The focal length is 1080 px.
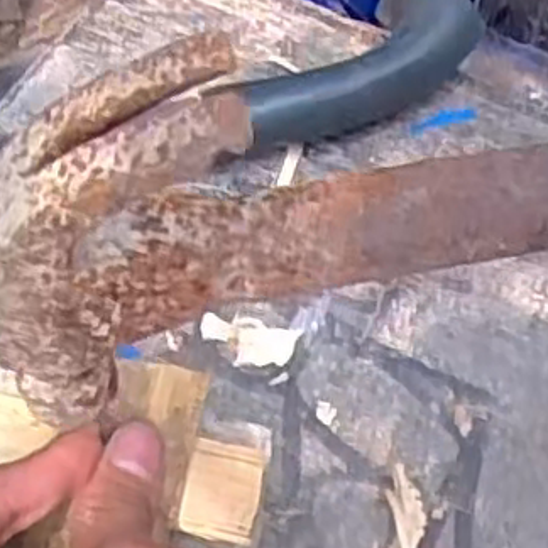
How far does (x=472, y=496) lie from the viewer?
1.258 ft

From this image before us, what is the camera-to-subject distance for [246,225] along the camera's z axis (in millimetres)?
199

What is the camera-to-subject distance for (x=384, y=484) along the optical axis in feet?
1.255

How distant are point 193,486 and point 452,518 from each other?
12.4cm

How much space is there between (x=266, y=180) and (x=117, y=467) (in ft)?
0.673

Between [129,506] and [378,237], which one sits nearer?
[378,237]

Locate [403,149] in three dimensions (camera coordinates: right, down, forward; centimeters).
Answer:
(5.5, -5.3, 45.9)

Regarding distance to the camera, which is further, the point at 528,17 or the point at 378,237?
the point at 528,17

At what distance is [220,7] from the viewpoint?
491mm

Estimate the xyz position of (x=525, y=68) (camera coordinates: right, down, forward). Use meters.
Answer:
(0.128, -0.105, 0.553)

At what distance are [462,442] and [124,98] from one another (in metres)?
0.258

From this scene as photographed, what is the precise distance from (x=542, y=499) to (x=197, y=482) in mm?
150

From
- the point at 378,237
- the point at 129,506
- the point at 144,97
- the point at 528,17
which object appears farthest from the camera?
the point at 528,17

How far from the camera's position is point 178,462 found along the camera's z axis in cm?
28.8

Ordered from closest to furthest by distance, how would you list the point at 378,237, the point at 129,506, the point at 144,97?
1. the point at 144,97
2. the point at 378,237
3. the point at 129,506

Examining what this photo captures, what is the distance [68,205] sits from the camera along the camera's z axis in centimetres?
16.5

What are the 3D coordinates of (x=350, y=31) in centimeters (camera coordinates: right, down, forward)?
(3.5, -11.0, 48.7)

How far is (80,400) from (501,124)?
29.7 centimetres

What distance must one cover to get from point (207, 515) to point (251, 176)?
0.628 ft

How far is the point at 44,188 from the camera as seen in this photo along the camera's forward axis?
0.168 meters

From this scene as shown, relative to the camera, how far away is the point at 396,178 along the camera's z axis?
0.211 m

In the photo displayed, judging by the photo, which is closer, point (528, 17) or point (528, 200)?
point (528, 200)

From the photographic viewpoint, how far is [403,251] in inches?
8.09
